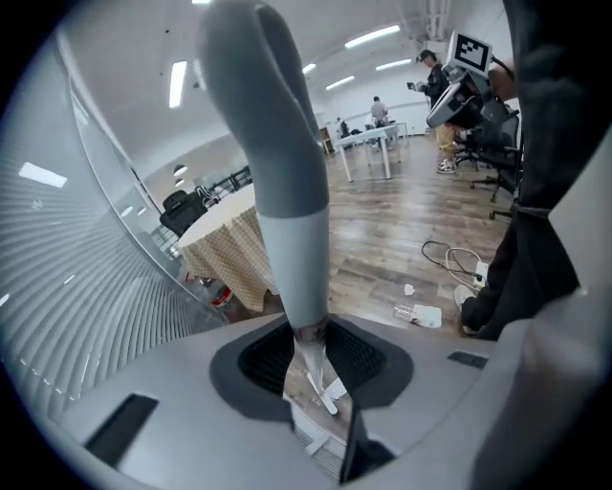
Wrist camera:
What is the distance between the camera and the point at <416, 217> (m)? 1.174 metres
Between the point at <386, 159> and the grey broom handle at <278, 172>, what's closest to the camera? the grey broom handle at <278, 172>
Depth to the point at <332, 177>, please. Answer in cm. 302.8 centimetres
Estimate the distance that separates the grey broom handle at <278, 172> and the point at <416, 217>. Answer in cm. 154.8 centimetres
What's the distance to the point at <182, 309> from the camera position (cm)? 60.6 centimetres
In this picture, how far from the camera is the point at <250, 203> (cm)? 66.8 centimetres
